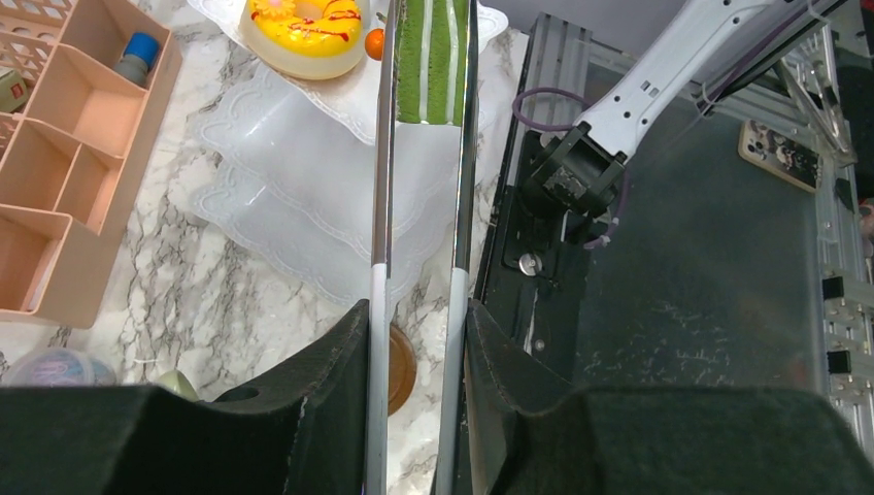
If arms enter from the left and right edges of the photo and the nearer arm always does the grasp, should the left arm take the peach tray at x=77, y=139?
Yes
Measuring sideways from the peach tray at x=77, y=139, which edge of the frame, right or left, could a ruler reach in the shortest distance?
Left
